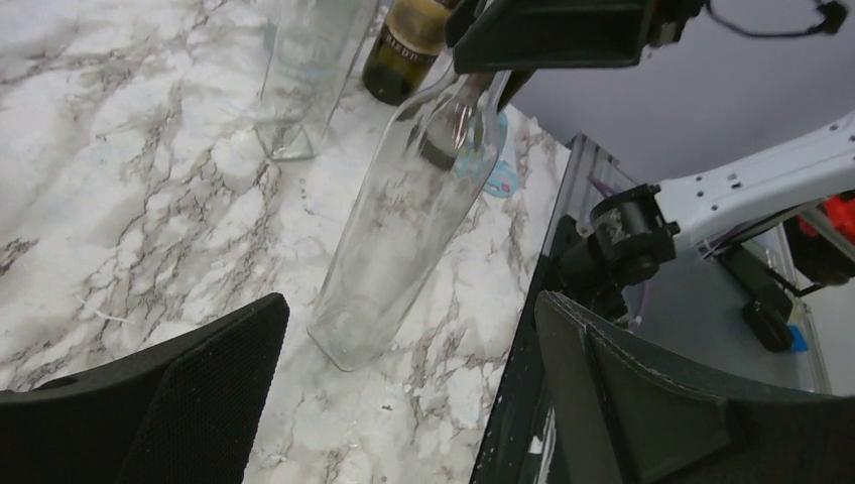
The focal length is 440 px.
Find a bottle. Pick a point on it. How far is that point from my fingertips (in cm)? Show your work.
Where the fingertips would meet: at (410, 302), depth ≈ 14.9 cm
Bottle: at (410, 39), depth ≈ 47.5 cm
Forward = object depth − fingertip depth = 47.5 − 14.9 = 32.6 cm
Right of the fingertips ≈ -1.5 cm
Down from the fingertips ≈ -24.5 cm
Distance = √(forward² + right² + down²) = √(32.6² + (-1.5)² + (-24.5)²) = 40.8 cm
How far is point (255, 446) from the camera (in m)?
0.307
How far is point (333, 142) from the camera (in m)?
0.480
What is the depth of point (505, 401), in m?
0.421
